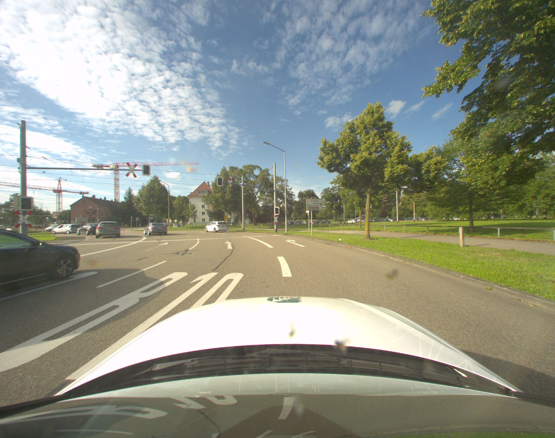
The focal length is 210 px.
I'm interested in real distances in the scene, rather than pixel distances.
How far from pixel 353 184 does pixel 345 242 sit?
5.58 metres

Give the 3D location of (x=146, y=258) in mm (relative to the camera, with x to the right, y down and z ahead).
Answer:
(-5295, 1587, 8163)

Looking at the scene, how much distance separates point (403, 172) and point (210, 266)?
10787mm

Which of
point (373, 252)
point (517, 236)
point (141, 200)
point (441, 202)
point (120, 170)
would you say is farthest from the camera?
point (141, 200)

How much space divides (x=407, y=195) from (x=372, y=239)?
3.44 meters

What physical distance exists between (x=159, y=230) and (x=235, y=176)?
22.4 meters

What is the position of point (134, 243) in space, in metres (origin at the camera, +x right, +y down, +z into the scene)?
(-10.16, 1.76, 14.39)

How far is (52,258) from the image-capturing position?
5121 mm

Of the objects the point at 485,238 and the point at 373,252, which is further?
the point at 485,238

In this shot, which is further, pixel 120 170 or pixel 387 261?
pixel 120 170

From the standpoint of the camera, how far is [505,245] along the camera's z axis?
9746mm

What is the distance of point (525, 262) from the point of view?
6396 mm

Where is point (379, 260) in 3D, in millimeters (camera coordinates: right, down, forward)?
(3581, 1541, 7539)

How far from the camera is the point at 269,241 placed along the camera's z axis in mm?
14862

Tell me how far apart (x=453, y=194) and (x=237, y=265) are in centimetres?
1627

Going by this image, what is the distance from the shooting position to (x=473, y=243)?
34.9 ft

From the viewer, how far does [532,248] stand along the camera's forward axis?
8674mm

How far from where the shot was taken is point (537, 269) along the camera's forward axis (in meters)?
5.22

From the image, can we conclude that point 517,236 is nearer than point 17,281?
No

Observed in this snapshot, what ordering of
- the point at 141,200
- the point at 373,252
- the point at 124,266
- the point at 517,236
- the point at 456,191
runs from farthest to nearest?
1. the point at 141,200
2. the point at 456,191
3. the point at 517,236
4. the point at 373,252
5. the point at 124,266

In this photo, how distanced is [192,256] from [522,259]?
1179cm

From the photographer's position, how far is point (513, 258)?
23.0 feet

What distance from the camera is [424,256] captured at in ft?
24.5
